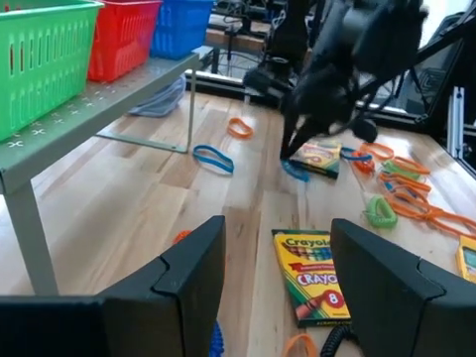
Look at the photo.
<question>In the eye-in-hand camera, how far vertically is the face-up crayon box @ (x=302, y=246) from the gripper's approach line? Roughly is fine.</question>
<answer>That's 12 cm down, gripper frame.</answer>
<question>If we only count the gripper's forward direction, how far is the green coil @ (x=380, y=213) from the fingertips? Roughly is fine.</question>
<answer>28 cm along the approach axis.</answer>
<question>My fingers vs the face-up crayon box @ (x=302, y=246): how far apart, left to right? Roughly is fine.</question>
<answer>It's 4 cm to the right.</answer>
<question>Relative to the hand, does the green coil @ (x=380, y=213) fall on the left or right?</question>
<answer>Right!</answer>
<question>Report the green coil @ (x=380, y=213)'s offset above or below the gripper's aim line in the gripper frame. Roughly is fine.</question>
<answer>You'd move 13 cm down.</answer>
